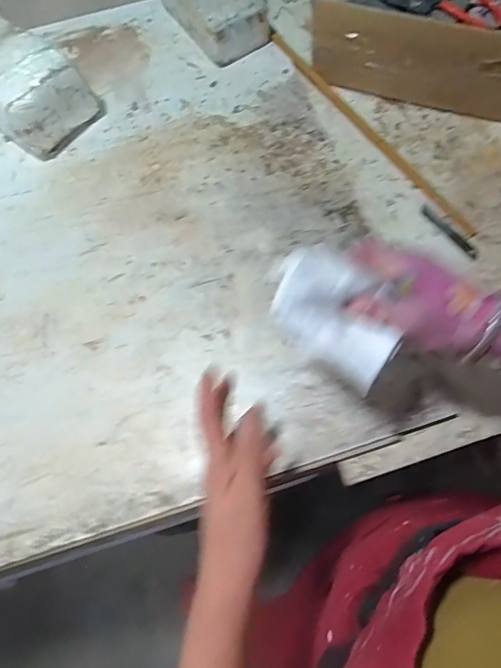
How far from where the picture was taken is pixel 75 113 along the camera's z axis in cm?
64.4

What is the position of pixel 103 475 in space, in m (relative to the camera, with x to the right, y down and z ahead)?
(-0.153, 0.147, 0.482)

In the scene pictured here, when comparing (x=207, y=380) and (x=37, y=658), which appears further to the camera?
(x=37, y=658)

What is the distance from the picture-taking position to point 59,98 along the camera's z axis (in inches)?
23.73

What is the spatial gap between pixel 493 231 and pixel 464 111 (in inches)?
8.03

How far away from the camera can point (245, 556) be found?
0.302m

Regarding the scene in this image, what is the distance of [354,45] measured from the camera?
600 mm

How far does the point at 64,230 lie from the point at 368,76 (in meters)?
0.501

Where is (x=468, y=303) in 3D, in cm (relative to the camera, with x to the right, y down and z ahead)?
(16.3, -2.3, 31.3)

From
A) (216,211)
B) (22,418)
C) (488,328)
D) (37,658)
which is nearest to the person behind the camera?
(488,328)

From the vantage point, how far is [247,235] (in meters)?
0.568

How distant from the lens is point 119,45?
73.5 cm

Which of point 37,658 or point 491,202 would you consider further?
point 37,658

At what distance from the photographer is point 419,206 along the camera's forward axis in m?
0.572

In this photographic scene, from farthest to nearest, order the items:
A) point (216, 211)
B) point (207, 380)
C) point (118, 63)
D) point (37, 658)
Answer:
point (37, 658)
point (118, 63)
point (216, 211)
point (207, 380)

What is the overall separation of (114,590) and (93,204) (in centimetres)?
110.8

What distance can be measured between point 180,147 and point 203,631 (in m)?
0.589

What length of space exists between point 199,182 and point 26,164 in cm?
27.2

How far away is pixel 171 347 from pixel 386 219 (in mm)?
328

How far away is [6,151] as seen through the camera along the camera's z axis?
0.682 meters

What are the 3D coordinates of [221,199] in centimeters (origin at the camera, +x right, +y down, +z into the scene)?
(-3.9, -18.7, 59.7)

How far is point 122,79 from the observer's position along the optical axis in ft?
2.313

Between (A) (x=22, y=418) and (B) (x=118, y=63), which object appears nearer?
(A) (x=22, y=418)
